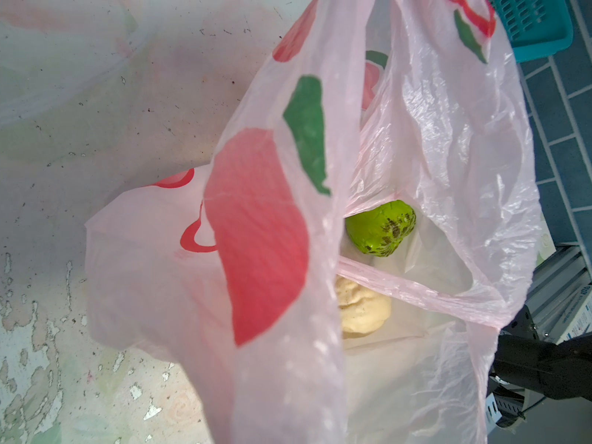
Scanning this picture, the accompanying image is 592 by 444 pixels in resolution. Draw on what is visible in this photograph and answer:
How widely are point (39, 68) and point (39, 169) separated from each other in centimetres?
9.2

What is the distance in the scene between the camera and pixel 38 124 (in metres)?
0.21

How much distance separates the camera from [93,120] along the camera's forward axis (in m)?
0.23

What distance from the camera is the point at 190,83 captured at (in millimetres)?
280

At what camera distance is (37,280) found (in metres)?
0.19

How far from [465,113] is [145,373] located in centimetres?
31.1

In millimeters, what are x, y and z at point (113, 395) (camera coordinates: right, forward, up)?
(-170, 202, -151)

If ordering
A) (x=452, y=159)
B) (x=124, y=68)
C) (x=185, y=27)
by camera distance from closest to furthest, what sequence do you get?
1. (x=452, y=159)
2. (x=124, y=68)
3. (x=185, y=27)

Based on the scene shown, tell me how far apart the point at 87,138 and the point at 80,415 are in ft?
0.80

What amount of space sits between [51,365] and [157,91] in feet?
0.88

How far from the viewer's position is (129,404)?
20.6cm

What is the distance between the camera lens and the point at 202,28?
29.7cm

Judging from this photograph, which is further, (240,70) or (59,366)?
(240,70)

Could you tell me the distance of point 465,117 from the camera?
15.4 centimetres

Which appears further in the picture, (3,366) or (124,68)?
(124,68)

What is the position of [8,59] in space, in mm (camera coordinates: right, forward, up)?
(-265, 209, 141)

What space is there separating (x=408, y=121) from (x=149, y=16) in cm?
29.7

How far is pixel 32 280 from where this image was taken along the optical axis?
190mm

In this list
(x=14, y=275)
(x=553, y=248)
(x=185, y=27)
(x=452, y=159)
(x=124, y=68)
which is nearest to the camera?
(x=452, y=159)

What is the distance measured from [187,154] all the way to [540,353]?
0.47 m

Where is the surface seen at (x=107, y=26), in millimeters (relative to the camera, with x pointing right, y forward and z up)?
(-197, 251, 190)

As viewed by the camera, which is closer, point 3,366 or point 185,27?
point 3,366

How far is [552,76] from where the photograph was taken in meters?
0.53
